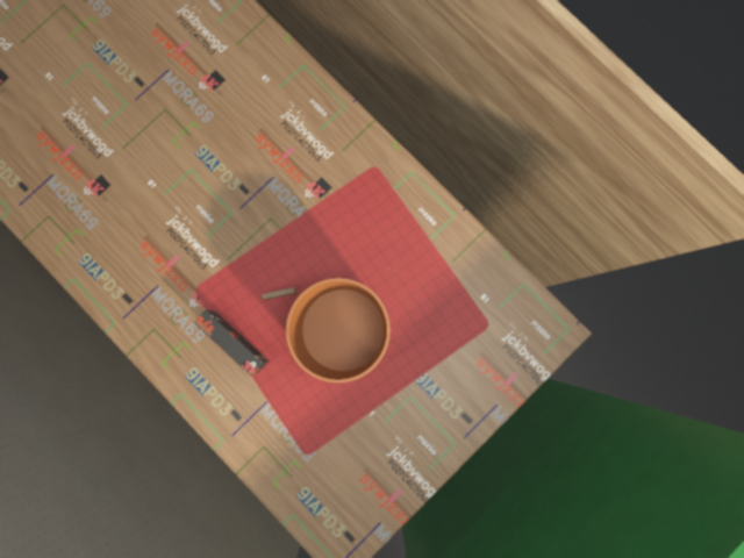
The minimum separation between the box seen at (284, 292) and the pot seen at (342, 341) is 2.9 centimeters.
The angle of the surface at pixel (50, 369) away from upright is 0 degrees.
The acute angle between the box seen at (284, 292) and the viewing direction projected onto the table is 80 degrees.
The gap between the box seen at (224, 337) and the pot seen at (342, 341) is 6.1 centimeters.
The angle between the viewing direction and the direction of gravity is 5 degrees.
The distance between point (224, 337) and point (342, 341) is 19.5 centimeters.
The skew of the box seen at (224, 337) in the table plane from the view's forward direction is 46 degrees.
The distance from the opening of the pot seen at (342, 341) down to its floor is 12.7 centimeters.
